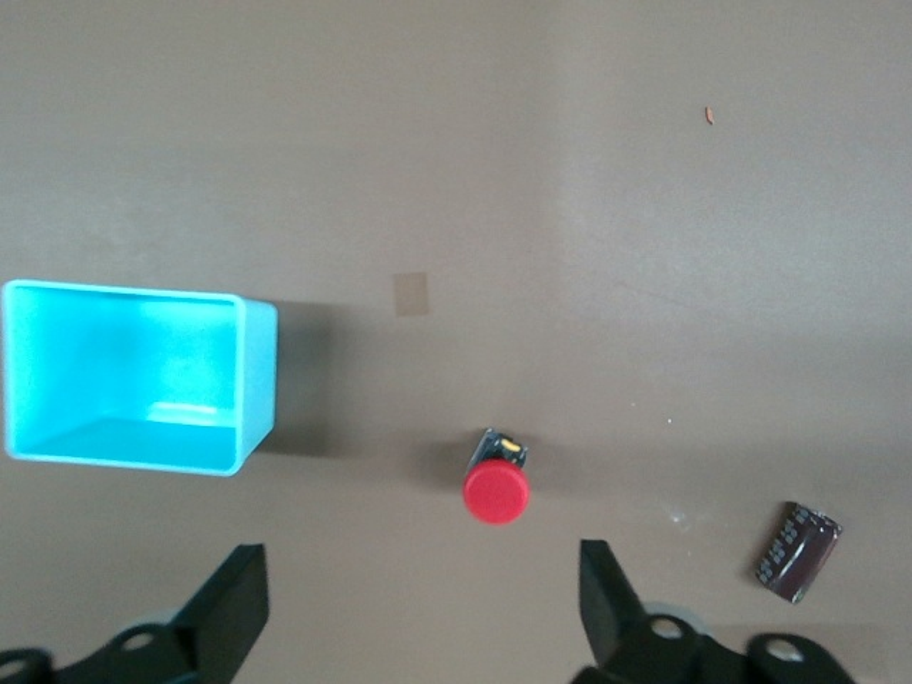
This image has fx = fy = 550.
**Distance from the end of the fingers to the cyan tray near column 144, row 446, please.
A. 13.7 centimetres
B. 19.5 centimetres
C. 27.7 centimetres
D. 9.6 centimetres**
C.

